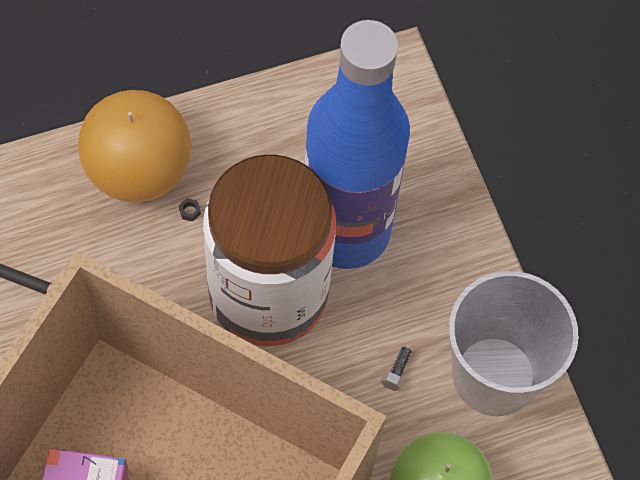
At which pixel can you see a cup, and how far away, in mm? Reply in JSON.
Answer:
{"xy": [509, 341], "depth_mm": 993}

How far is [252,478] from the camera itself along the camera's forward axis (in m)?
0.95

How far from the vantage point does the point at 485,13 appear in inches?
81.40

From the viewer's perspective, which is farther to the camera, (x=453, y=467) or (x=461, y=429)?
(x=461, y=429)

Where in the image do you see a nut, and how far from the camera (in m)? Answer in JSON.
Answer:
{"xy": [186, 204], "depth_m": 1.025}

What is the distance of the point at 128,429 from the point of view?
37.89 inches

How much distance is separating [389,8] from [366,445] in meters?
1.29

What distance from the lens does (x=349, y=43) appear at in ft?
2.68

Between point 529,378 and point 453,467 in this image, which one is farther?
point 529,378

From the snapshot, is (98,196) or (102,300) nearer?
(102,300)

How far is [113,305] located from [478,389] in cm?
22.1

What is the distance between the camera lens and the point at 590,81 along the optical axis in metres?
2.03

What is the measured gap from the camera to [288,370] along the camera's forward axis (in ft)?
2.82

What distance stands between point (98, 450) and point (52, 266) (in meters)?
0.13

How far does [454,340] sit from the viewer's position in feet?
2.99

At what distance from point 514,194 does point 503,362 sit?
3.244 ft

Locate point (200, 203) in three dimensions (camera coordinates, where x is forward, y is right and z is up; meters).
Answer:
(1.031, -0.079, 0.024)

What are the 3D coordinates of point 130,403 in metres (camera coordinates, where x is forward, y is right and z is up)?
(0.969, -0.118, -0.102)

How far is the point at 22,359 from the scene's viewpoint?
863 mm
